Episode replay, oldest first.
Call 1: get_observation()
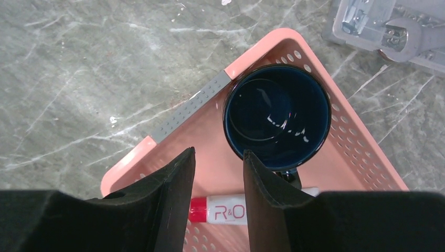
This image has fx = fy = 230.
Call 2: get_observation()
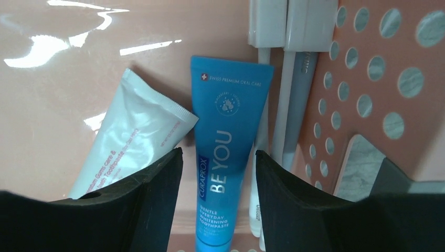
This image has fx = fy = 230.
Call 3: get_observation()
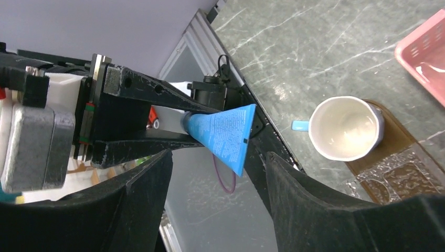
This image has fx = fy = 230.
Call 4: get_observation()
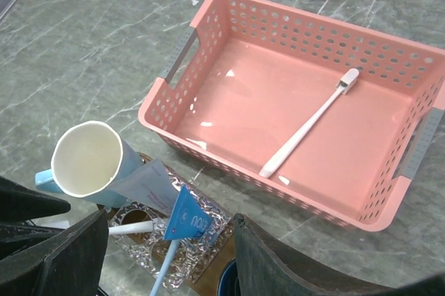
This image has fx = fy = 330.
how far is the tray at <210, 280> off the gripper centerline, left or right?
35 mm to the right

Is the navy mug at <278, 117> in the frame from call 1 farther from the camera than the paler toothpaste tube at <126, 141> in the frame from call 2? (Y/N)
Y

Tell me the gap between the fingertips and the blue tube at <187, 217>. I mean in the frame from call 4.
126 mm

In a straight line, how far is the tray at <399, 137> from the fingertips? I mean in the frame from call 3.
322 mm

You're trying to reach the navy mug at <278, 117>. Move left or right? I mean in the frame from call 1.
right

